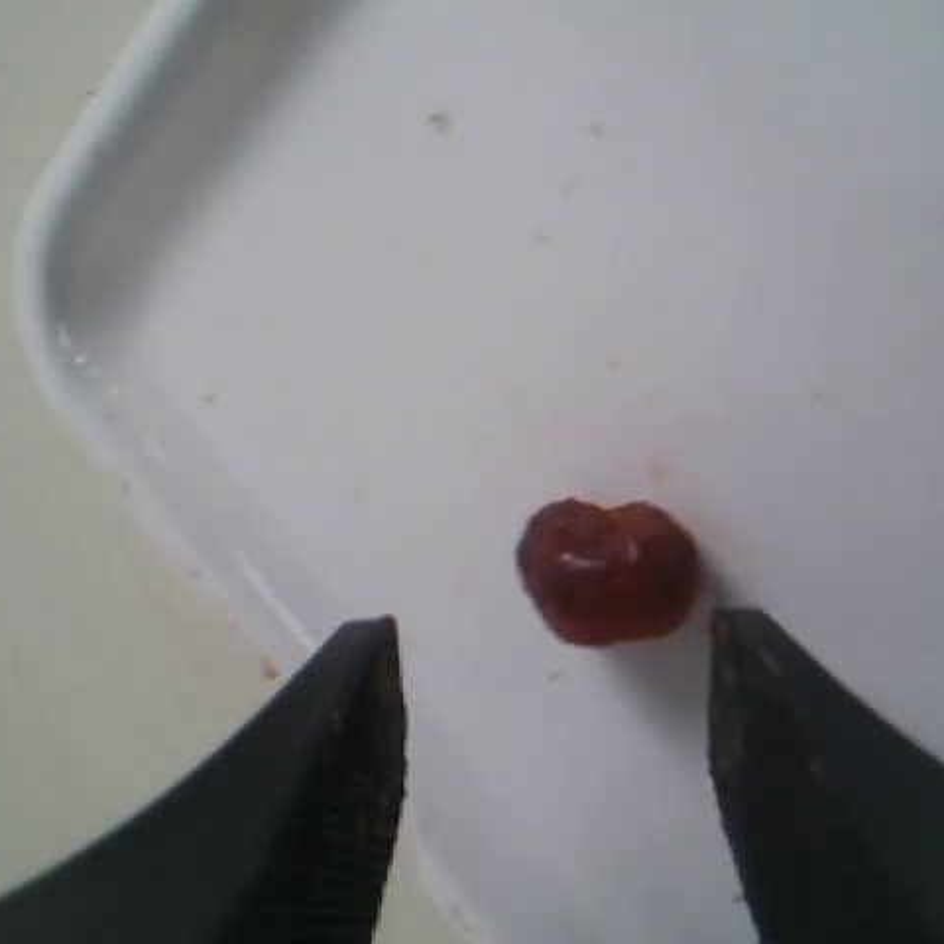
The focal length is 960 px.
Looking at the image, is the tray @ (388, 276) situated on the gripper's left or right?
left
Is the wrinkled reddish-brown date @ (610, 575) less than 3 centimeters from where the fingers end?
Yep.
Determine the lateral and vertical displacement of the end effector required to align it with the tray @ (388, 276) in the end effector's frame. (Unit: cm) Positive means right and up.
(-2.5, 4.1)
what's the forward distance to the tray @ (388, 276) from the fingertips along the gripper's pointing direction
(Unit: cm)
4.7
